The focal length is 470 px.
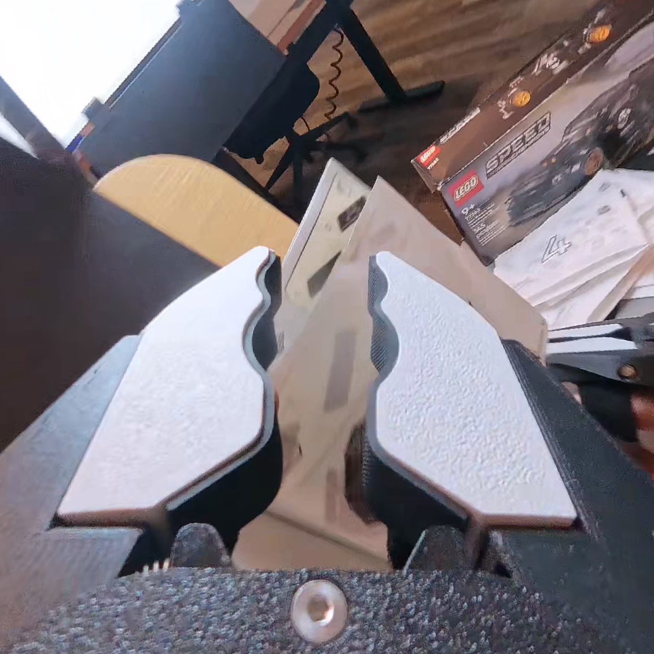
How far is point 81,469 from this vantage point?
69 mm

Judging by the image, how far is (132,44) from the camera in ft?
0.947

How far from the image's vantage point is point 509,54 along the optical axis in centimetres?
196.6

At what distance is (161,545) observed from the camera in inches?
2.57

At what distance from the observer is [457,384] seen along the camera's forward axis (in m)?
0.084

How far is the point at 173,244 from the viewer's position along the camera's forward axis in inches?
8.70

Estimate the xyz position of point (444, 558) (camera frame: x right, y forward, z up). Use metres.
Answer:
(0.014, 0.060, -0.028)

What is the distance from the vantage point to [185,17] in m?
0.310

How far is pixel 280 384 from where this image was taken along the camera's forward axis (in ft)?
0.637

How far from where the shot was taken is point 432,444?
0.074 metres

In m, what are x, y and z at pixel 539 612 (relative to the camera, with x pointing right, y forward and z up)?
(0.022, 0.052, -0.030)

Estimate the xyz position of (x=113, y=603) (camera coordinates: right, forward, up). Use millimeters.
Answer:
(-23, 52, -29)
